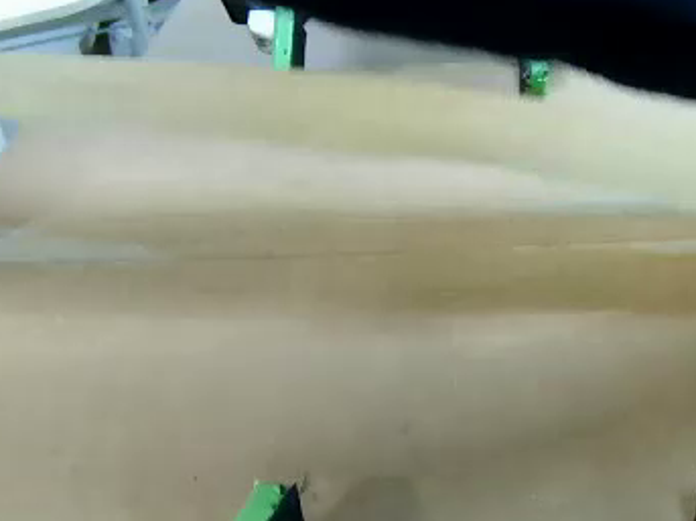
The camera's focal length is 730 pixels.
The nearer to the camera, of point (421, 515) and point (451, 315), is point (421, 515).
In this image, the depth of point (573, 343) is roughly 182 mm.
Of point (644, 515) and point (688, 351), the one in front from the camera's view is point (644, 515).
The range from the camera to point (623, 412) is 161 mm.
